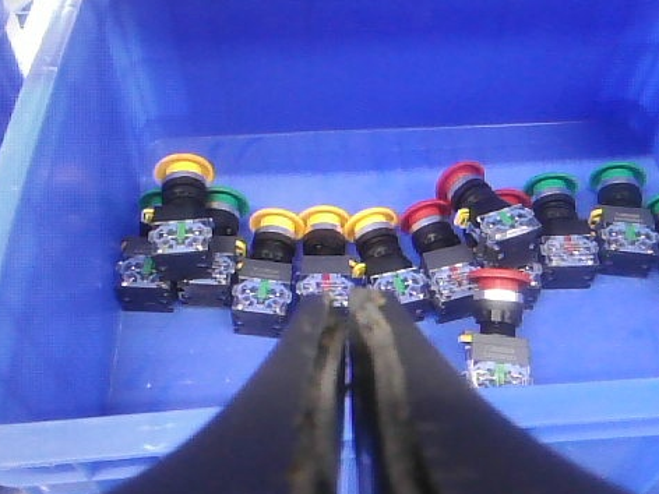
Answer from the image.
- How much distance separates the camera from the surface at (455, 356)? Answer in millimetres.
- 433 millimetres.
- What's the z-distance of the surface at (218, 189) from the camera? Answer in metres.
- 0.465 metres.
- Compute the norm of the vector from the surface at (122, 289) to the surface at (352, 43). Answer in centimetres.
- 22.9 centimetres.
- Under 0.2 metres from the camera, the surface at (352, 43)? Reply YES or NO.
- NO.
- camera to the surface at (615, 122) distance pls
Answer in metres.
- 0.555 metres.
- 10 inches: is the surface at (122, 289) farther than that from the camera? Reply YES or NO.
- YES.
